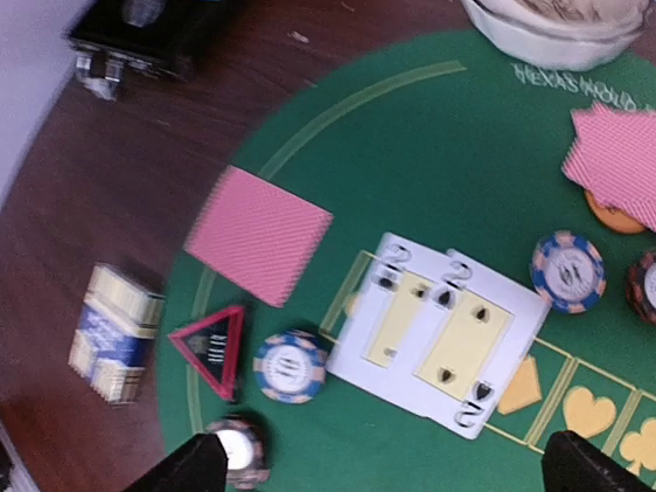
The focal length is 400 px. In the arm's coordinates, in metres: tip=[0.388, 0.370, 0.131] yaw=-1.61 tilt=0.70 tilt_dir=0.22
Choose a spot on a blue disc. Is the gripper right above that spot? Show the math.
Blue disc: at (288, 361)
Going straight down, the gripper lands at: (431, 405)
Offset right in the image ≈ -0.078 m
Offset up in the image ≈ 0.025 m
Image right, in the arm's axes = (cos(yaw), sin(yaw)) = (cos(-1.61), sin(-1.61)) = (-0.039, -0.999)
Image up, in the arm's axes = (-sin(yaw), cos(yaw)) = (0.999, -0.039)
Move = offset right × image right + offset up × image up = -0.078 × (-0.039, -0.999) + 0.025 × (0.999, -0.039) = (0.028, 0.077) m
New position = tip + move = (0.388, 0.370) + (0.028, 0.077) = (0.416, 0.447) m
Distance to move = √(0.028² + 0.077²) = 0.082 m
Lined up (within 0.02 m)? 0.082 ≥ 0.02, so no
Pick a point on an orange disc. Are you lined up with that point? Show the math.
Orange disc: at (613, 217)
Going straight down, the gripper lands at: (431, 405)
Offset right in the image ≈ 0.111 m
Offset up in the image ≈ 0.097 m
Image right, in the arm's axes = (cos(yaw), sin(yaw)) = (cos(-1.61), sin(-1.61)) = (-0.039, -0.999)
Image up, in the arm's axes = (-sin(yaw), cos(yaw)) = (0.999, -0.039)
Move = offset right × image right + offset up × image up = 0.111 × (-0.039, -0.999) + 0.097 × (0.999, -0.039) = (0.093, -0.115) m
New position = tip + move = (0.388, 0.370) + (0.093, -0.115) = (0.481, 0.255) m
Distance to move = √(0.093² + (-0.115)²) = 0.148 m
Lined up (within 0.02 m)? 0.148 ≥ 0.02, so no
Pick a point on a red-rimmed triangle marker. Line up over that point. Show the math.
Red-rimmed triangle marker: at (208, 341)
Going straight down, the gripper lands at: (431, 405)
Offset right in the image ≈ -0.137 m
Offset up in the image ≈ 0.035 m
Image right, in the arm's axes = (cos(yaw), sin(yaw)) = (cos(-1.61), sin(-1.61)) = (-0.039, -0.999)
Image up, in the arm's axes = (-sin(yaw), cos(yaw)) = (0.999, -0.039)
Move = offset right × image right + offset up × image up = -0.137 × (-0.039, -0.999) + 0.035 × (0.999, -0.039) = (0.040, 0.135) m
New position = tip + move = (0.388, 0.370) + (0.040, 0.135) = (0.428, 0.505) m
Distance to move = √(0.040² + 0.135²) = 0.141 m
Lined up already (within 0.02 m)? 0.141 ≥ 0.02, so no
